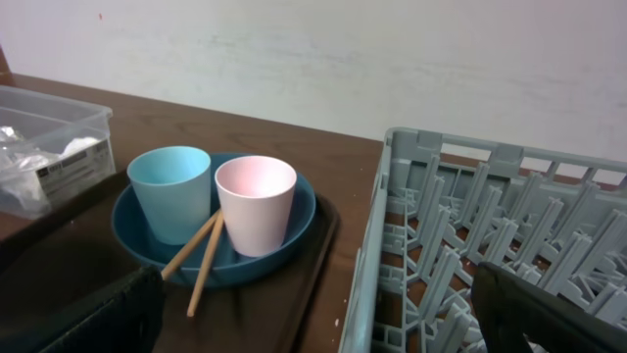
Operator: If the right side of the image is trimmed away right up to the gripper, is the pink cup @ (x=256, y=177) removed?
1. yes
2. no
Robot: 2
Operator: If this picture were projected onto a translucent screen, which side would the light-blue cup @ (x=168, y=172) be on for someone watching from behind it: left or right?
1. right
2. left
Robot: 1
